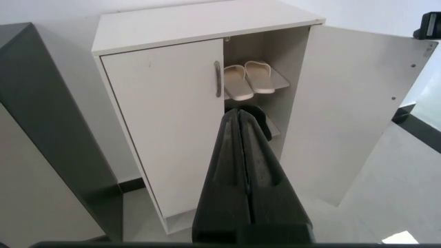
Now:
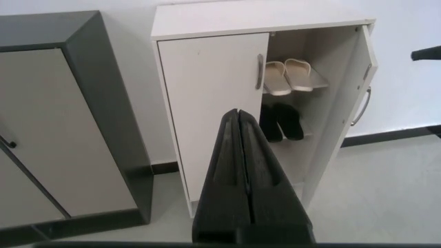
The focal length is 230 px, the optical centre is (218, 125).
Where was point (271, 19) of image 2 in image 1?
[224, 24]
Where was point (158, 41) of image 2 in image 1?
[101, 56]
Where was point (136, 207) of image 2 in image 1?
[102, 233]
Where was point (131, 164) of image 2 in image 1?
[94, 186]
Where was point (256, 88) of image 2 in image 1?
[217, 96]
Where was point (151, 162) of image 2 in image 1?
[118, 181]
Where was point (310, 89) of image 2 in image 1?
[272, 90]
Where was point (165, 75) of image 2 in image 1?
[114, 92]
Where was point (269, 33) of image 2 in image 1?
[223, 39]
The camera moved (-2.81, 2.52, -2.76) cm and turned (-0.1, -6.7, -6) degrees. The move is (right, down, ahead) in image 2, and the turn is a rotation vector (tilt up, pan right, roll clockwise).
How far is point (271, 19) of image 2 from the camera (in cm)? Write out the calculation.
Same point in image 1: (224, 24)
Lens distortion: small
Without the rotation = (224, 24) rotated by (0.1, 6.7, 6) degrees = (262, 25)
Disparity in x = 262 - 271 = -9 px, too small to triangulate
Depth by eye ≈ 53.8 cm
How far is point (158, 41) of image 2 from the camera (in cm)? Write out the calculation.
Same point in image 1: (101, 56)
Lens distortion: small
Without the rotation = (101, 56) rotated by (0.1, 6.7, 6) degrees = (140, 49)
Disparity in x = 140 - 158 = -18 px
Pixels from centre = 140 - 218 = -78 px
Depth = (focal length × move right - pixels from centre × move ahead) / disparity = (230 × (-2.81) - (-78) × (-2.76)) / (-18) = (-646.3 - 215.28) / (-18) = -861.58 / (-18) = 47.9 cm
